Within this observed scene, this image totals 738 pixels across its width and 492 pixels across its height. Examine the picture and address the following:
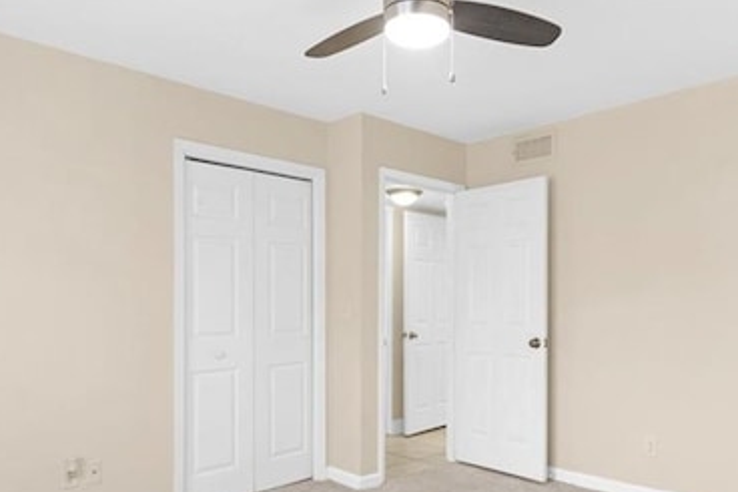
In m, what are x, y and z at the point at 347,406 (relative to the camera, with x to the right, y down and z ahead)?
(-0.14, 1.09, 4.20)

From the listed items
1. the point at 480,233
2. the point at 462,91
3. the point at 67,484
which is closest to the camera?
the point at 67,484

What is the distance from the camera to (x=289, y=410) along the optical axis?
13.9ft

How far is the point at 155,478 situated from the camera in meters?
3.52

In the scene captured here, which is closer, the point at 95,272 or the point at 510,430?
the point at 95,272

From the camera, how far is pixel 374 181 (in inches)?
170

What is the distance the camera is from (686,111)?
367cm

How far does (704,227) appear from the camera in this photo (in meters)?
3.55

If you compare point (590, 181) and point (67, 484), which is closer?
point (67, 484)

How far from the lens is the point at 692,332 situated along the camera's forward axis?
3.54m

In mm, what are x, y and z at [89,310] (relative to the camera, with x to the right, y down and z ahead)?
(-1434, 344, 3349)

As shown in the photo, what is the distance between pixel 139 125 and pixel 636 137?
2915mm

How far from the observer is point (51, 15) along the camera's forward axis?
2977 mm

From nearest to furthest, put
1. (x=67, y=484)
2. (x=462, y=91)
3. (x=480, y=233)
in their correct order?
1. (x=67, y=484)
2. (x=462, y=91)
3. (x=480, y=233)

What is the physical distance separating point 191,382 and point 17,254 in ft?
3.87

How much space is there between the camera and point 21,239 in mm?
3163

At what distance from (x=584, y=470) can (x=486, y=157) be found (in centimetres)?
236

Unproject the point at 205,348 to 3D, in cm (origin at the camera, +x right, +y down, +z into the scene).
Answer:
(-98, 63, 386)

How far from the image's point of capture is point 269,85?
3.80m

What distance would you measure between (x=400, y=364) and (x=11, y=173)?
12.1 feet

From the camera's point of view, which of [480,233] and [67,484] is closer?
[67,484]

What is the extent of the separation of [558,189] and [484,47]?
1.46 meters

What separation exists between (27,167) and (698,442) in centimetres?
385
